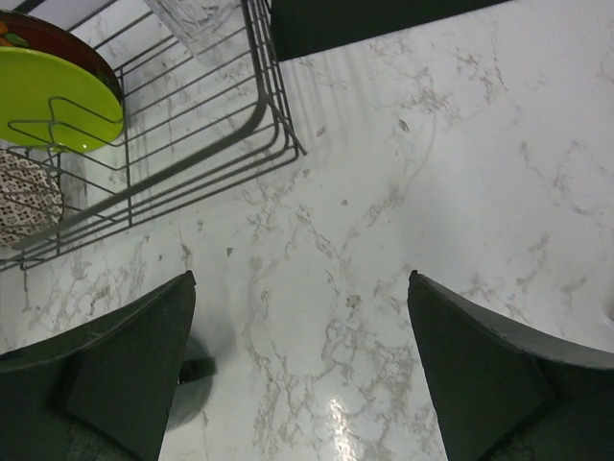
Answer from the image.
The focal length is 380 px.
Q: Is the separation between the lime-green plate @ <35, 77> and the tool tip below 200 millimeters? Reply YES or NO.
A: NO.
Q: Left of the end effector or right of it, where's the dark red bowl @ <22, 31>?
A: Left.
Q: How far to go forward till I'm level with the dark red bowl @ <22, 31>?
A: Approx. 272 millimeters.
